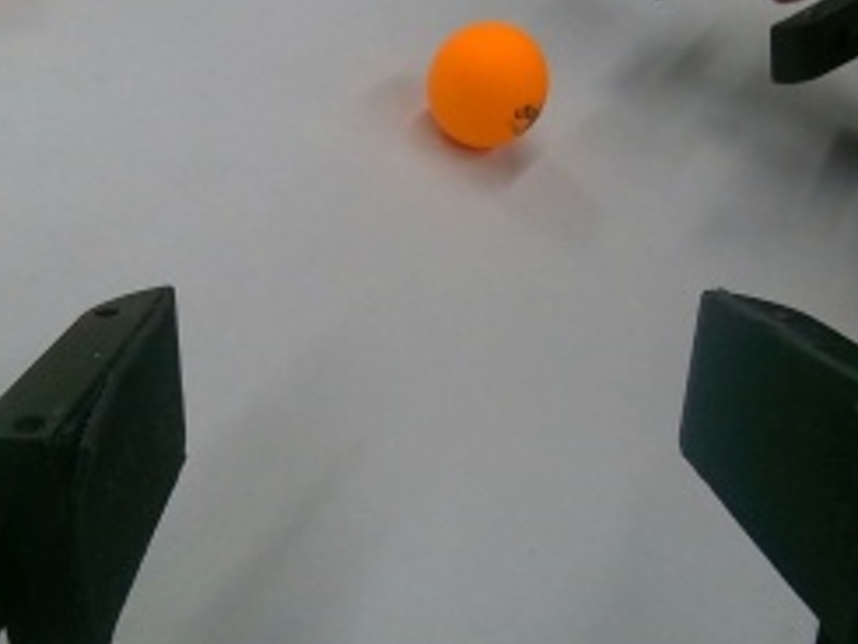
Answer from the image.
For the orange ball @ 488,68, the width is 0.038 m.
